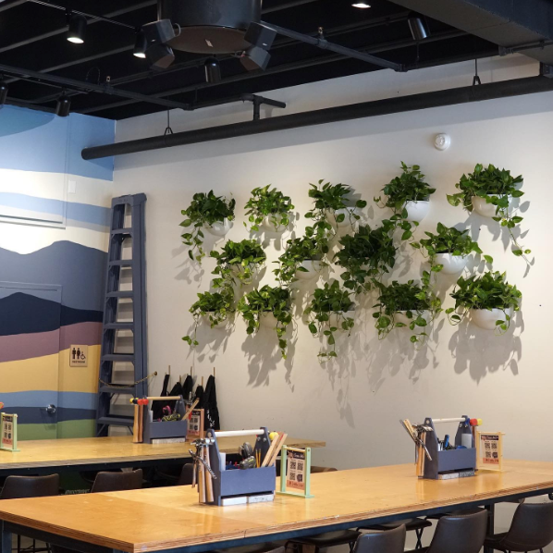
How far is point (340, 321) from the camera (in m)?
6.562
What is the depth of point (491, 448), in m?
5.090
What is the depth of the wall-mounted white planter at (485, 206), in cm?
585.2
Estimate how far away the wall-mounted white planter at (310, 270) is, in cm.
672.3
